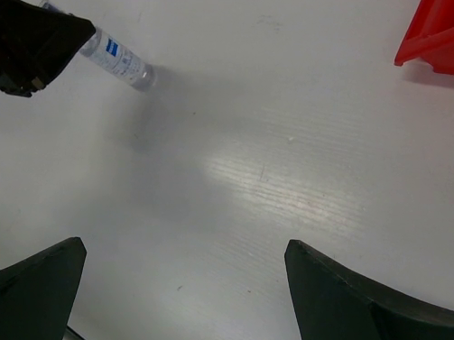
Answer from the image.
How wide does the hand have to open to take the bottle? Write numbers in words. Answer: thirty-one millimetres
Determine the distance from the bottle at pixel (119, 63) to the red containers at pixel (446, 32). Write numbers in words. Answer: two hundred eighty-four millimetres
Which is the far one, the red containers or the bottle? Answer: the bottle
